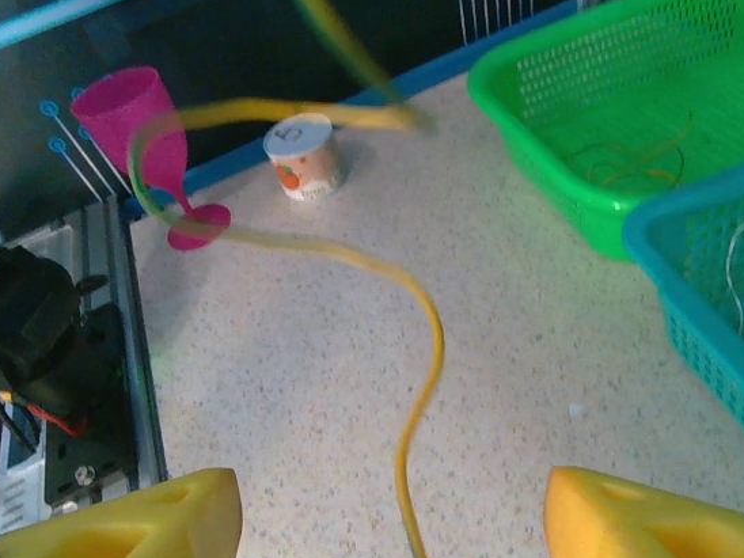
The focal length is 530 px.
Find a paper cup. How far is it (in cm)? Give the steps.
Location: (298, 145)
Endpoints: (292, 118), (318, 198)
Size in the image = √((318 - 292)² + (198 - 118)²) = 84 px
Real size ≈ 9.1 cm
Distance = focal length × real size / size in the image = 530 × 9.1 / 84 = 57.4 cm
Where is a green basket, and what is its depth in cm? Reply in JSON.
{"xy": [682, 80], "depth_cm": 54.9}
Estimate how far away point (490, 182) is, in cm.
53.0
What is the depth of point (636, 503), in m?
0.075
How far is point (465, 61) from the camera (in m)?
0.736
